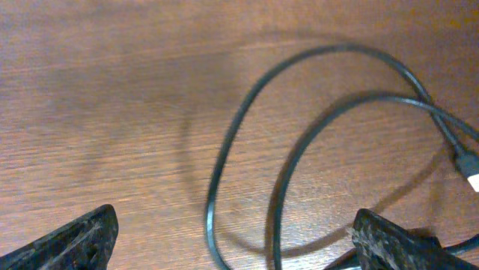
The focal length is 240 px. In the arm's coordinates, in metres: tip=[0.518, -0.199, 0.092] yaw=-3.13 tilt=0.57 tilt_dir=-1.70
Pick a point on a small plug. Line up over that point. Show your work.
Small plug: at (466, 160)
Spot straight below the gripper: (227, 196)
Offset right in the picture ≈ 0.195 m
Offset up in the picture ≈ 0.028 m
Picture right, in the arm's axes = (cos(yaw), sin(yaw)) = (cos(-3.13), sin(-3.13)) = (-1.000, -0.012)
Picture up, in the arm's axes = (-sin(yaw), cos(yaw)) = (0.012, -1.000)
Move = offset right × picture right + offset up × picture up = 0.195 × (-1.000, -0.012) + 0.028 × (0.012, -1.000) = (-0.195, -0.030) m
Target = tip + move = (0.518, -0.199) + (-0.195, -0.030) = (0.323, -0.229) m
Length of the move = √((-0.195)² + (-0.030)²) = 0.197 m
Lined up to begin with (within 0.02 m)? 0.197 ≥ 0.02, so no
